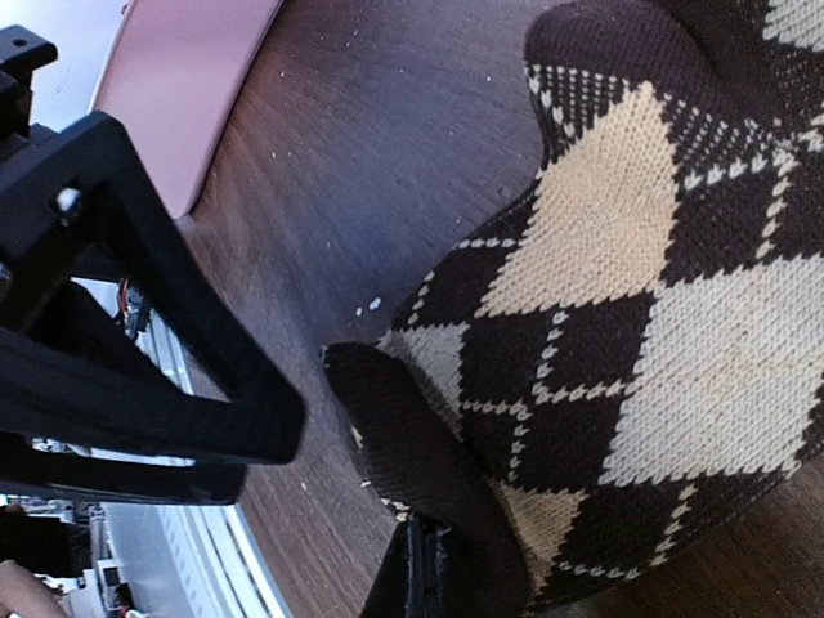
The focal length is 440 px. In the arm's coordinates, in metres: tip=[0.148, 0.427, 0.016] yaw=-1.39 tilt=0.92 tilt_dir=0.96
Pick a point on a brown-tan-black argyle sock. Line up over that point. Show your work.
Brown-tan-black argyle sock: pixel (618, 322)
Spot straight below the gripper: (427, 539)
Error right in the image: about 0.046 m
Error up in the image: about 0.046 m
Image right, in the arm's axes = (cos(yaw), sin(yaw)) = (cos(-1.39), sin(-1.39)) = (0.180, -0.984)
Image up, in the arm's axes = (-sin(yaw), cos(yaw)) = (0.984, 0.180)
Move = error right * image right + error up * image up = 0.046 * (0.180, -0.984) + 0.046 * (0.984, 0.180) = (0.054, -0.037) m
New position = tip + move = (0.148, 0.427) + (0.054, -0.037) = (0.202, 0.390) m
Length of the move = sqrt(0.054^2 + (-0.037)^2) = 0.065 m
Lined up before the move (within 0.02 m)? 0.065 >= 0.02, so no
